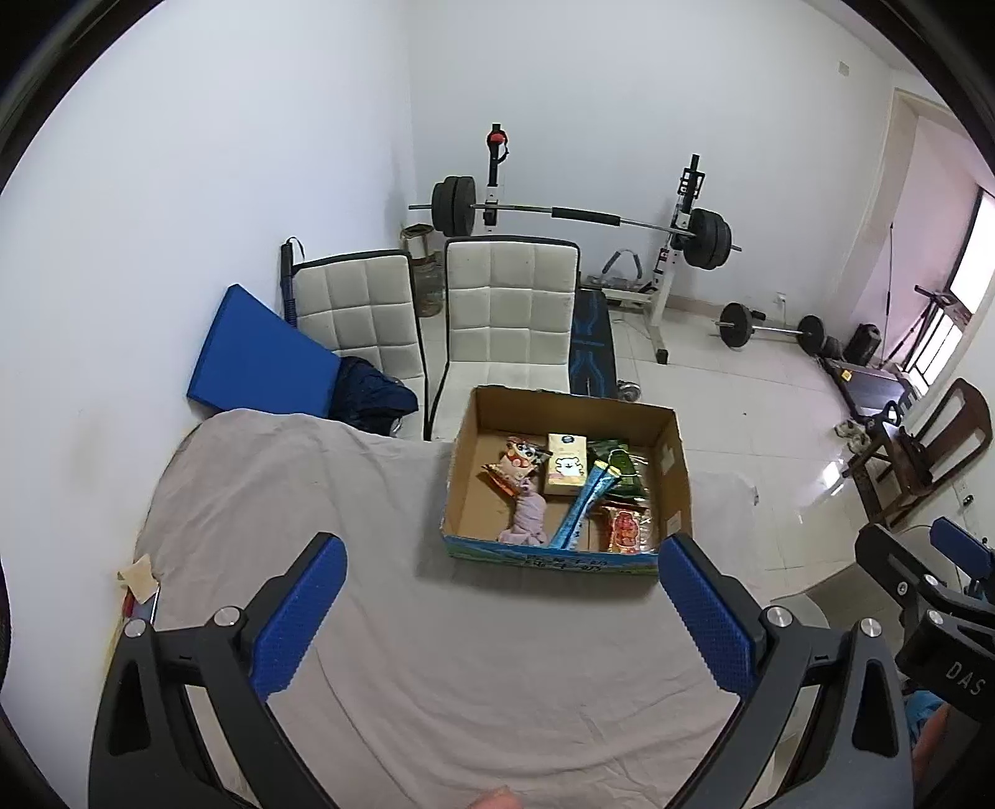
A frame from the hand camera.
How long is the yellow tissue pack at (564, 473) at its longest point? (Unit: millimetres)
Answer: About 97 millimetres
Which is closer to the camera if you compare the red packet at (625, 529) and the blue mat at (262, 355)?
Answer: The red packet
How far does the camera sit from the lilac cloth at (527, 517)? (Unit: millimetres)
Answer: About 520 millimetres
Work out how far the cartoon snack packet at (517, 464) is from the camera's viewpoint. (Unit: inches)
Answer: About 22.4 inches
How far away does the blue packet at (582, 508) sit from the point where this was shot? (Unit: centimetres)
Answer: About 53.1 centimetres
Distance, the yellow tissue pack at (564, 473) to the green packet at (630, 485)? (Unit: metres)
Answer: About 0.102 metres
